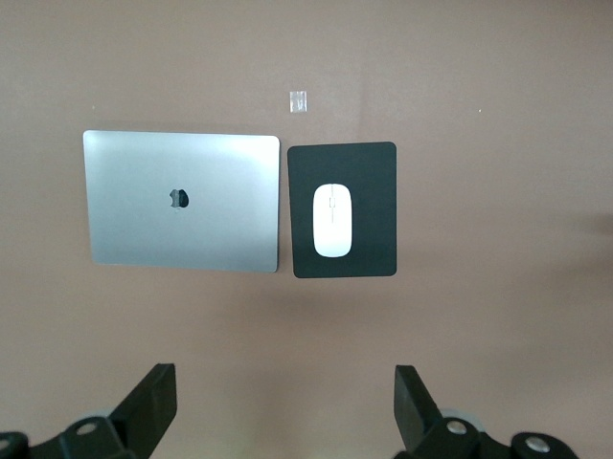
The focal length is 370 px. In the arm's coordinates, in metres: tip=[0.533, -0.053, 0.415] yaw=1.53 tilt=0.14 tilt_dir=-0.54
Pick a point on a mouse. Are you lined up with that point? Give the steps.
Mouse: at (332, 229)
Where the gripper would land: (320, 217)
Gap right in the picture ≈ 0.019 m
Gap up in the picture ≈ -0.019 m
Picture right, in the arm's axes = (cos(yaw), sin(yaw)) = (cos(1.53), sin(1.53)) = (0.041, 0.999)
Picture up, in the arm's axes = (-sin(yaw), cos(yaw)) = (-0.999, 0.041)
Move = gap right × picture right + gap up × picture up = 0.019 × (0.041, 0.999) + (-0.019) × (-0.999, 0.041) = (0.020, 0.018) m
Target = tip + move = (0.533, -0.053) + (0.020, 0.018) = (0.553, -0.035) m
Length of the move = √(0.020² + 0.018²) = 0.027 m
Lined up (within 0.02 m)? 0.027 ≥ 0.02, so no
